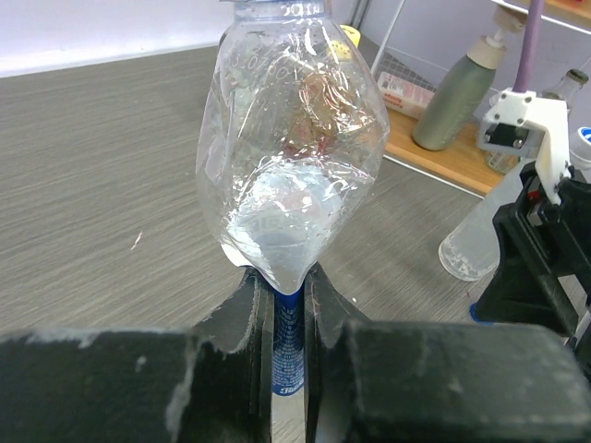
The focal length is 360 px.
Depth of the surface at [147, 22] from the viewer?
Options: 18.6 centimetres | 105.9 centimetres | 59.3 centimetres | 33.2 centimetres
59.3 centimetres
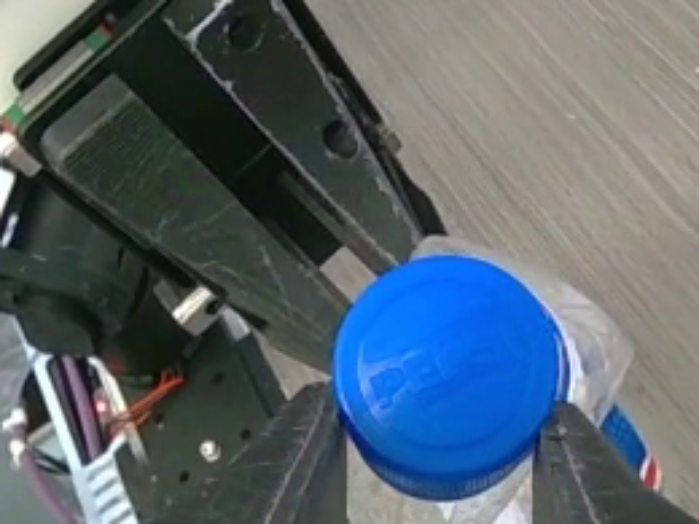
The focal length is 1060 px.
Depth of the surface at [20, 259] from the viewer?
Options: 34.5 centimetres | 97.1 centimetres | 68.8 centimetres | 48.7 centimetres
48.7 centimetres
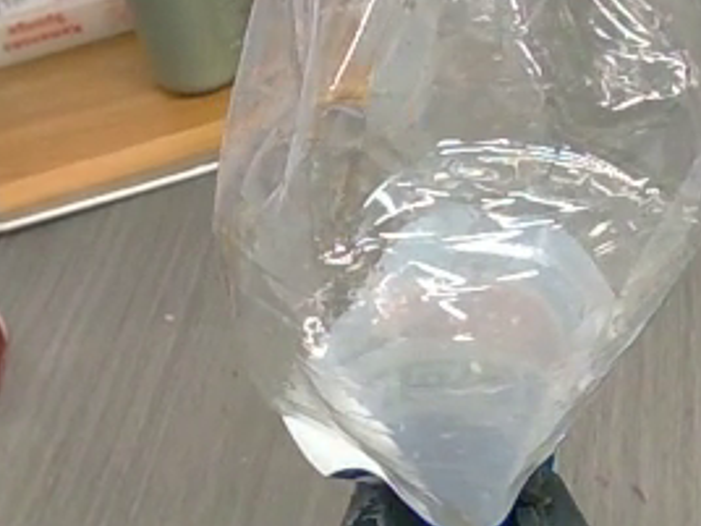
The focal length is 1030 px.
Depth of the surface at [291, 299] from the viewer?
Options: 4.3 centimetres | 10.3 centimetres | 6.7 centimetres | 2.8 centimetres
10.3 centimetres
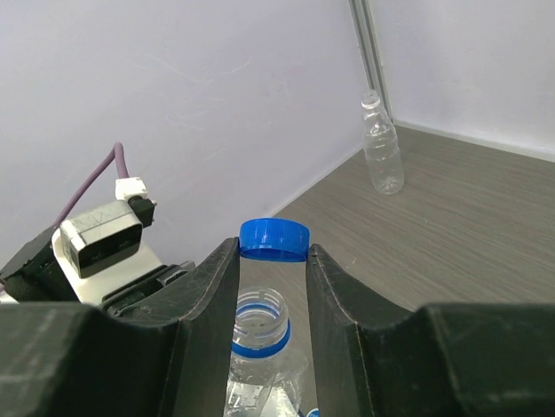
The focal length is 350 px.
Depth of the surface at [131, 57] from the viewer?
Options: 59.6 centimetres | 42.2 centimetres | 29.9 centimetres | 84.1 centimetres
59.6 centimetres
